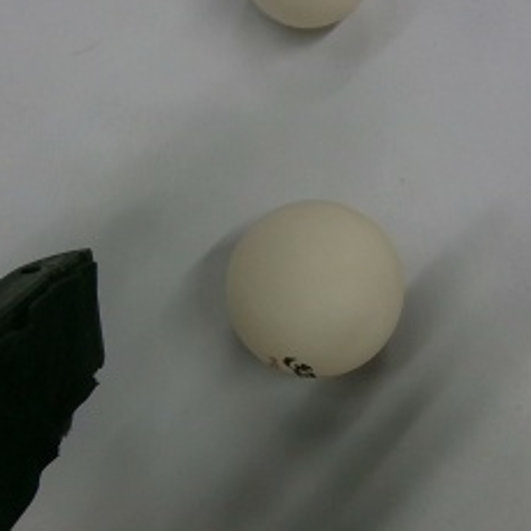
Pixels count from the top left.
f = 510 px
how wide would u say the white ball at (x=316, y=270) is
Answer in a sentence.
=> The true width of the white ball at (x=316, y=270) is 3.8 cm.
